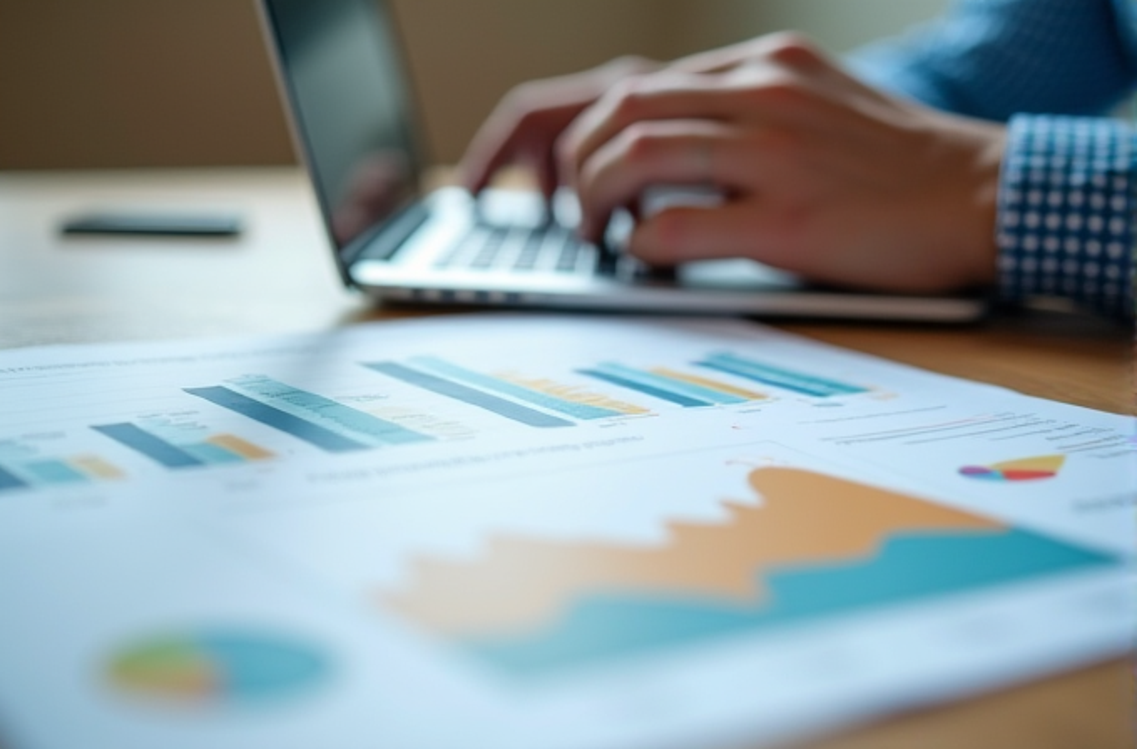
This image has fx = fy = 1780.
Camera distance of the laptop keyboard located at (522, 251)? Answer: About 91.2 cm.
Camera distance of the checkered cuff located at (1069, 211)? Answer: About 79.8 cm.
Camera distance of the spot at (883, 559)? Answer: About 50.1 cm.
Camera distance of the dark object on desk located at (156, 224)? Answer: About 105.9 cm.
